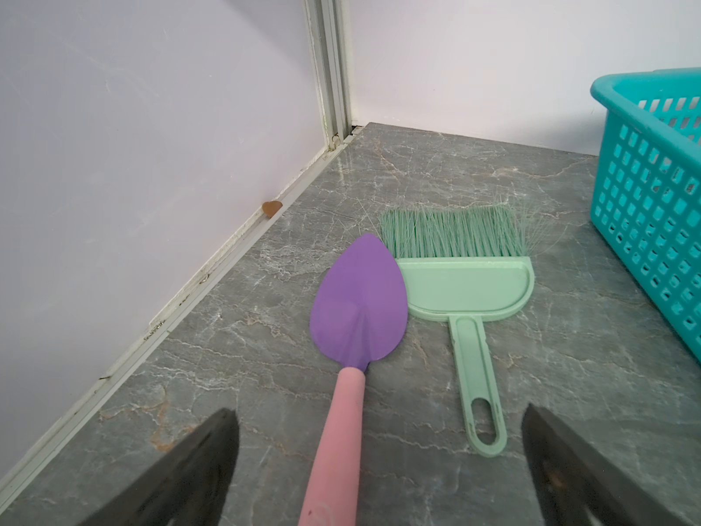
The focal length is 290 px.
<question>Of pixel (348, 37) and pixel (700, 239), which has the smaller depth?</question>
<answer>Pixel (700, 239).</answer>
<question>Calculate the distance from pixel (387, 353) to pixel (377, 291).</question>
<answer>1.9 in.</answer>
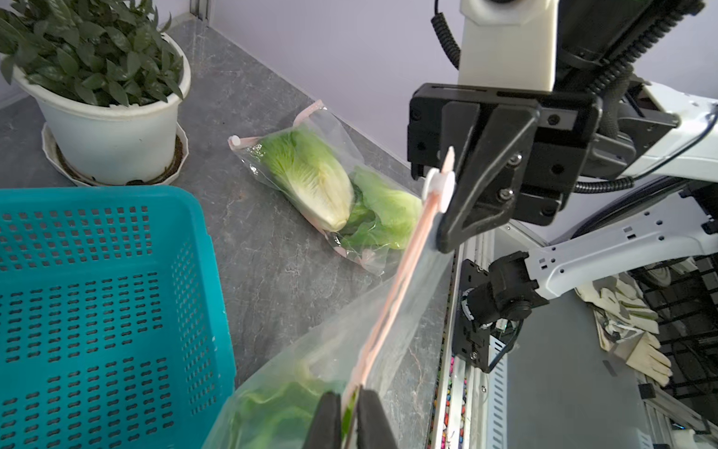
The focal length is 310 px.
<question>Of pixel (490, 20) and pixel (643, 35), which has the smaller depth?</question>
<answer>Pixel (490, 20).</answer>
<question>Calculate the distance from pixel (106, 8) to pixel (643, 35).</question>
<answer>17.5 in.</answer>
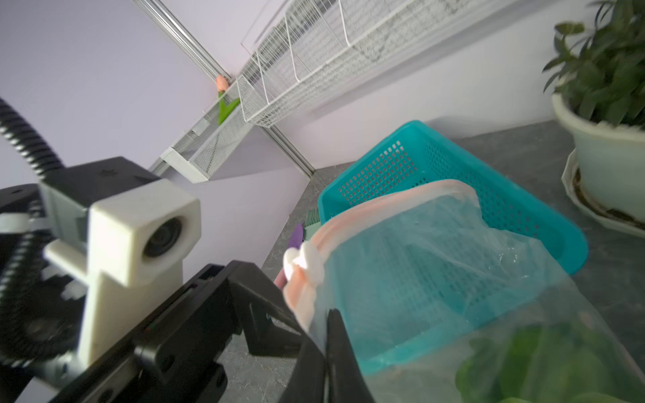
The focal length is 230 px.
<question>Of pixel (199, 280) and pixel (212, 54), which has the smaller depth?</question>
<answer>Pixel (199, 280).</answer>
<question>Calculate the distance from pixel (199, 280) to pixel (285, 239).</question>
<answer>23.5 in.</answer>
